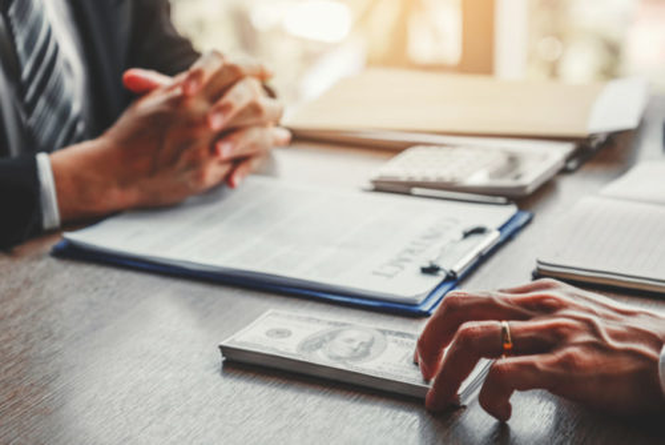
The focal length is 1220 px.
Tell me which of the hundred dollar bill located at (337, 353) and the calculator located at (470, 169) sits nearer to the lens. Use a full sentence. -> Of the hundred dollar bill located at (337, 353) and the calculator located at (470, 169), the one in front from the camera's view is the hundred dollar bill.
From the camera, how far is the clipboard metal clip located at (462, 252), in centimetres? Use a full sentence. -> Measured from the camera, the clipboard metal clip located at (462, 252) is 76.9 centimetres away.
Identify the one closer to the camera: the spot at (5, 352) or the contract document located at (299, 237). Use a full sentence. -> Between the spot at (5, 352) and the contract document located at (299, 237), the one that comes first in depth is the spot at (5, 352).
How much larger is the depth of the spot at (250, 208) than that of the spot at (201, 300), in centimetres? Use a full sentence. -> Behind the spot at (201, 300), at a greater camera distance, sits the spot at (250, 208), by 14.3 centimetres.
